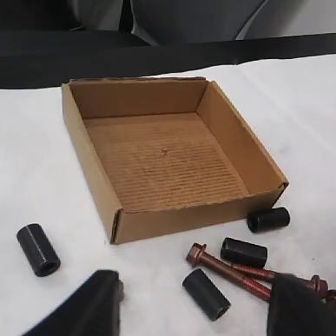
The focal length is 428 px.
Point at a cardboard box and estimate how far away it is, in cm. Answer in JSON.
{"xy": [171, 221], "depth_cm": 32.7}
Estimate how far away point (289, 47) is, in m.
0.658
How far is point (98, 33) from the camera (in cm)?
115.2
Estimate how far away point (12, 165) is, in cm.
34.8
